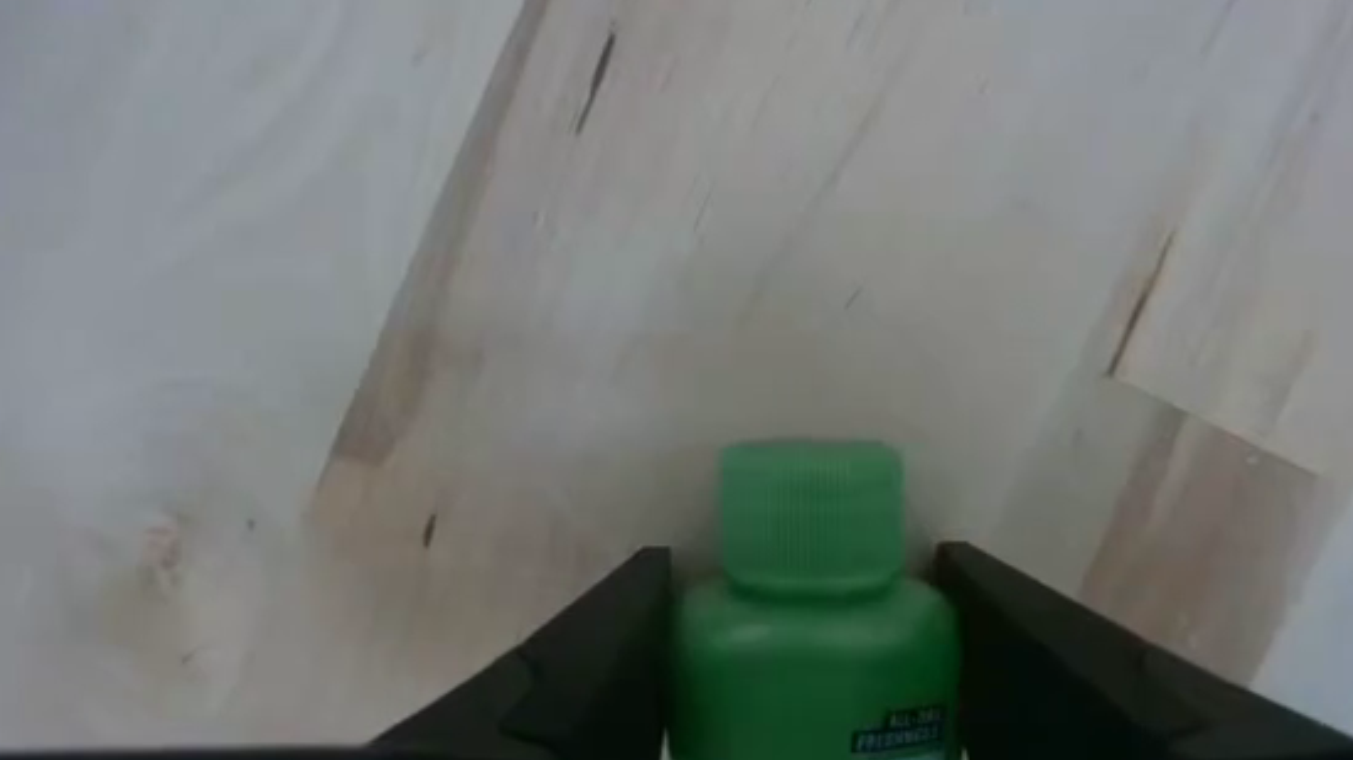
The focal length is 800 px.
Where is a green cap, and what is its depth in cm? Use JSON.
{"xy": [813, 493], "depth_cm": 9.1}
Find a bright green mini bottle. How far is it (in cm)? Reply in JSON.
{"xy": [813, 736], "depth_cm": 8.8}
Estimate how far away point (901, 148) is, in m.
0.108
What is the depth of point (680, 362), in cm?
11.1
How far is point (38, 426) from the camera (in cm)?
11.2
